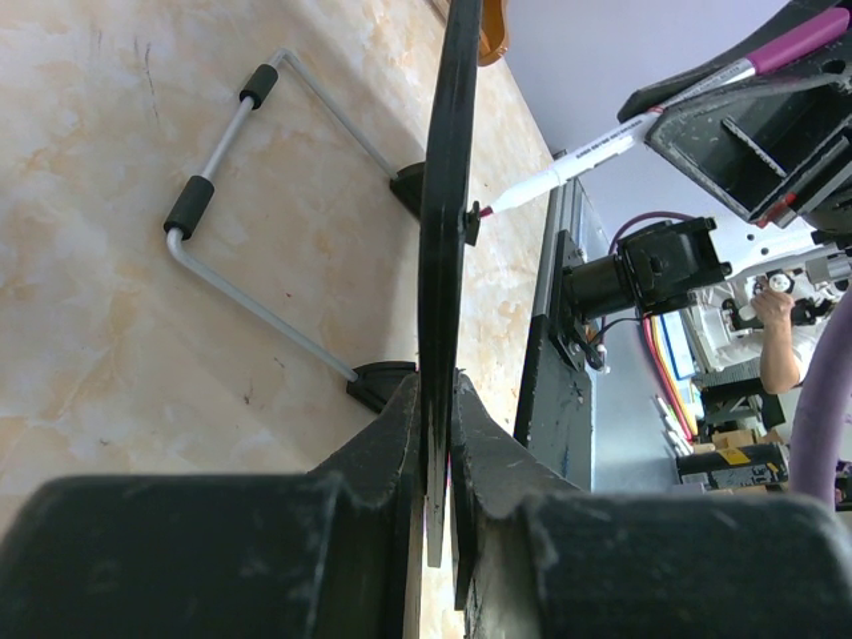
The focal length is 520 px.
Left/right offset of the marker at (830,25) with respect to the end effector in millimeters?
163 mm to the right.
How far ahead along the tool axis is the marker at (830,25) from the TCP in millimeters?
152 mm.
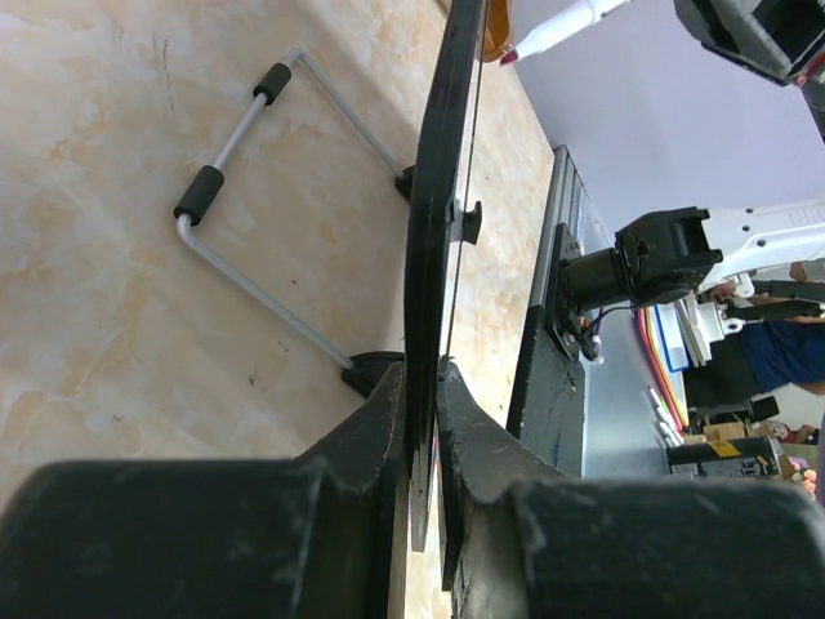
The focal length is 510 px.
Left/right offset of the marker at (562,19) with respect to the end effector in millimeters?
49 mm to the right.
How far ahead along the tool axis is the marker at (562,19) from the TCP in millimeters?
110 mm.
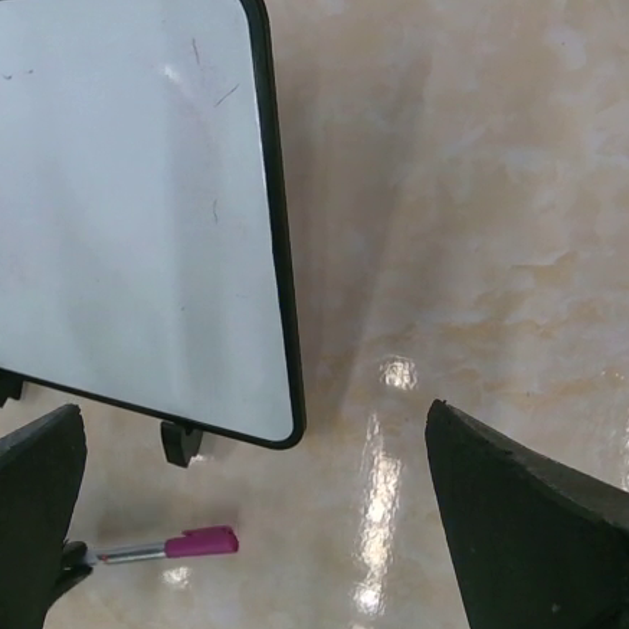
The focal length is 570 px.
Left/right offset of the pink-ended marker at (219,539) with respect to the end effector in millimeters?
24 mm to the left.
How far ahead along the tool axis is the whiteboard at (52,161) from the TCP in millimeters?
137 mm.
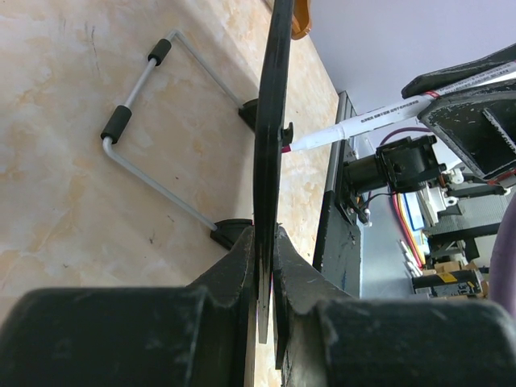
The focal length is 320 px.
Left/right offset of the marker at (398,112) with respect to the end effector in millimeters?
69 mm to the right.
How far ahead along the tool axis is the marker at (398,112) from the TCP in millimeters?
55 mm.
